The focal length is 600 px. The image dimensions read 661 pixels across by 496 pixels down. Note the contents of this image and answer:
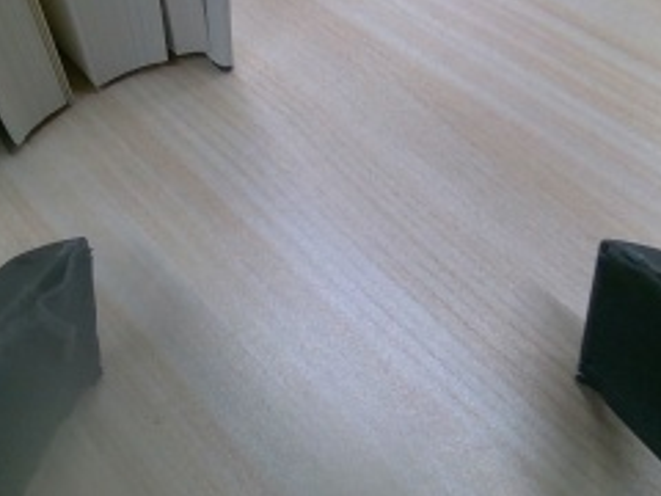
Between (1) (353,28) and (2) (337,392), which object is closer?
(2) (337,392)

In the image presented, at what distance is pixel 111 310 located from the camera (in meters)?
0.10

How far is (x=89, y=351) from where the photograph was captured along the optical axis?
0.10 meters

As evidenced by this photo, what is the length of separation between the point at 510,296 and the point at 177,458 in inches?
2.55

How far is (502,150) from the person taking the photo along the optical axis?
4.99 inches

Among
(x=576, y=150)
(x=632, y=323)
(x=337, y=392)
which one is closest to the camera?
(x=632, y=323)

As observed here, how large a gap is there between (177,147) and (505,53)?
7.7 cm

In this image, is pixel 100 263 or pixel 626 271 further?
pixel 100 263

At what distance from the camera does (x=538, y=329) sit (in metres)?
0.11

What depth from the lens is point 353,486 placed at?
95 millimetres

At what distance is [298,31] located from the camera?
139mm

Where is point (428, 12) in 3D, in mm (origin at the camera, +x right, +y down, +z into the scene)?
(23, -56, 144)

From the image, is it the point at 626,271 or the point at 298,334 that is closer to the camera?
the point at 626,271

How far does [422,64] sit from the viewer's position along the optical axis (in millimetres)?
136

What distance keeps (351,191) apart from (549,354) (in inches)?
1.84

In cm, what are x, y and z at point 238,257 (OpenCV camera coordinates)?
(-1.7, 0.2, 11.2)

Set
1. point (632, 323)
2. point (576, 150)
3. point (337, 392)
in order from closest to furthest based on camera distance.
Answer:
point (632, 323), point (337, 392), point (576, 150)

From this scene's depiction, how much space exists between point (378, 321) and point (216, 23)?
0.07 m

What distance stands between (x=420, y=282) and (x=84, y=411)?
0.06m

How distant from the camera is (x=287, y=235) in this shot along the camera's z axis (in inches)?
4.51

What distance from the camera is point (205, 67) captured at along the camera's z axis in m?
0.13

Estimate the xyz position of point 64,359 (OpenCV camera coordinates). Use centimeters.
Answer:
(-3.5, 1.5, 7.7)

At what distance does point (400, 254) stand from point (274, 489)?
0.155 feet
